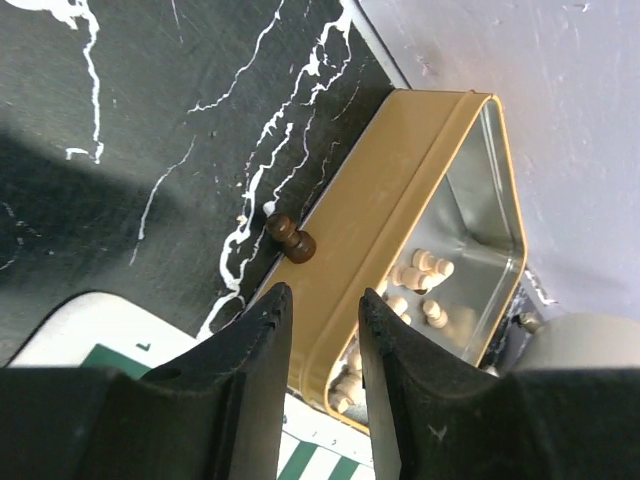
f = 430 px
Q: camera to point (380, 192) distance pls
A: 21.0 cm
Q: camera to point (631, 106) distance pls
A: 22.6 cm
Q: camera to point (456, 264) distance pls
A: 36.5 cm
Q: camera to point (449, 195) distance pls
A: 32.1 cm
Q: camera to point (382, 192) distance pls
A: 21.0 cm
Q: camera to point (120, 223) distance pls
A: 15.4 cm
